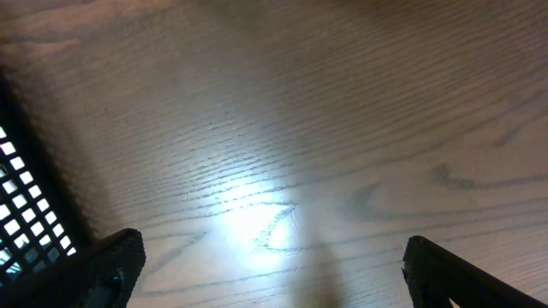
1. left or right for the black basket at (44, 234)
That's left.
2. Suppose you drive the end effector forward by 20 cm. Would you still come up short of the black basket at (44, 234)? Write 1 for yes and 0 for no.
0
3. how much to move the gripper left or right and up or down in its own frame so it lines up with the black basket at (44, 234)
Move the gripper 17.6 cm to the left and 7.5 cm down.
